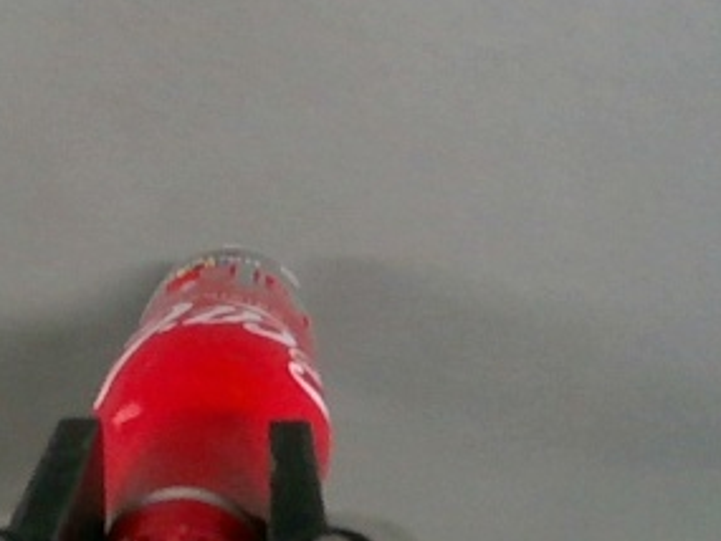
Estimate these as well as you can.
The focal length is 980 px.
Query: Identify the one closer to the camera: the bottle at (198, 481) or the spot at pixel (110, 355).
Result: the bottle at (198, 481)
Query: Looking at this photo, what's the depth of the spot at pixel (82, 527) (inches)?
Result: approximately 5.3 inches
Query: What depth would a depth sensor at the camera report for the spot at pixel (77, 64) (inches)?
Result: approximately 13.7 inches
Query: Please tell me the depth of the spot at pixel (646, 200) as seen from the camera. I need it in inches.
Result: approximately 15.1 inches
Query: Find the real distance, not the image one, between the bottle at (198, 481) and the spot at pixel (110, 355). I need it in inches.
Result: approximately 9.2 inches
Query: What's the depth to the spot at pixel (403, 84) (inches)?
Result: approximately 14.3 inches
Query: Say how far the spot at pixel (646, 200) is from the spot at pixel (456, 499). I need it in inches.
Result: approximately 5.3 inches
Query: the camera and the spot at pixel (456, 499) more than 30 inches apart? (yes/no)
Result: no
